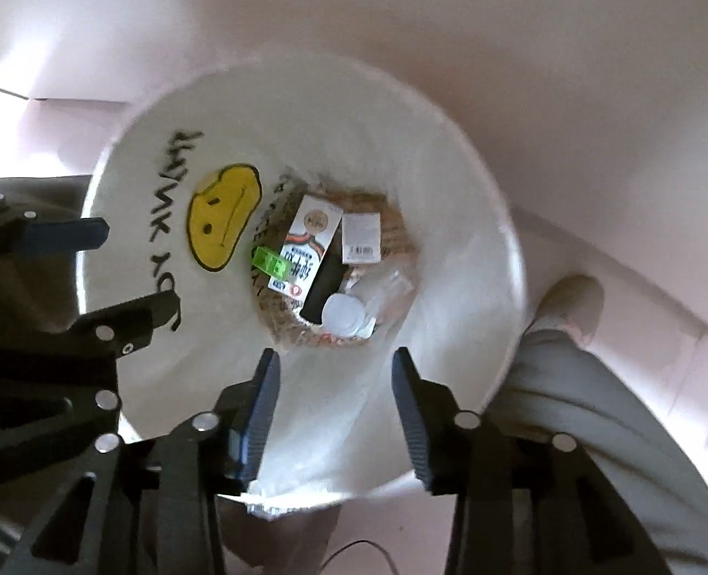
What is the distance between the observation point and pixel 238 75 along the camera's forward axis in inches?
5.64

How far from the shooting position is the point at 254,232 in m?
0.353

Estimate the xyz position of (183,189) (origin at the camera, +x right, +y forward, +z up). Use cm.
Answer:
(-13.5, 23.5, 7.8)

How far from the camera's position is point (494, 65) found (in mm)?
248

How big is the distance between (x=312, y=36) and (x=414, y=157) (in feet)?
0.775

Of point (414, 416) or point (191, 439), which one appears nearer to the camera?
point (191, 439)

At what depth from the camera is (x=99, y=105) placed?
0.451m

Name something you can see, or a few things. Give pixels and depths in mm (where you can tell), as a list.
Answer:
- clear plastic cup (390, 287)
- shoe (571, 301): 360 mm
- green toy brick (268, 264): 380 mm
- milk carton (308, 252): 379 mm
- thin cable (362, 542)
- white trash bag (392, 137): 167 mm

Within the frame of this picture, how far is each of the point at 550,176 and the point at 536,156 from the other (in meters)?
0.030

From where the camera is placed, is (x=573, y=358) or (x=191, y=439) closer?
(x=191, y=439)

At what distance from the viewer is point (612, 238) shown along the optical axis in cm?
32.1

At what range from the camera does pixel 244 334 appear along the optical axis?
1.112ft

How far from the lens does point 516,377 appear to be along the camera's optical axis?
0.962ft

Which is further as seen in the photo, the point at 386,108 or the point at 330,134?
the point at 330,134

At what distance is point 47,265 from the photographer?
0.174m

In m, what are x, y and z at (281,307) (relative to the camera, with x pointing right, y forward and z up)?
(-0.091, 0.417, -0.026)

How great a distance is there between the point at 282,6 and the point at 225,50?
97 mm

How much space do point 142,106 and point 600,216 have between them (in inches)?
17.34
